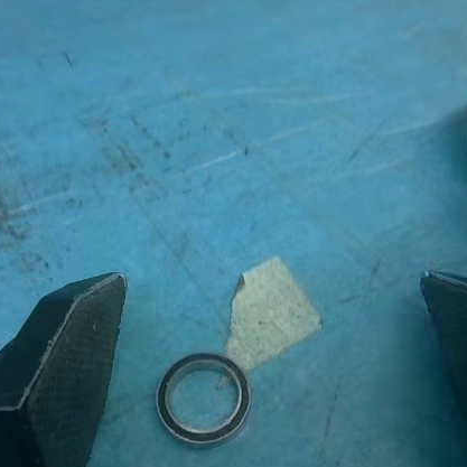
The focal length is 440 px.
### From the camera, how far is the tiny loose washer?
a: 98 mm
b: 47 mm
a

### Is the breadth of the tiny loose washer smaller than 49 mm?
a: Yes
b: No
a

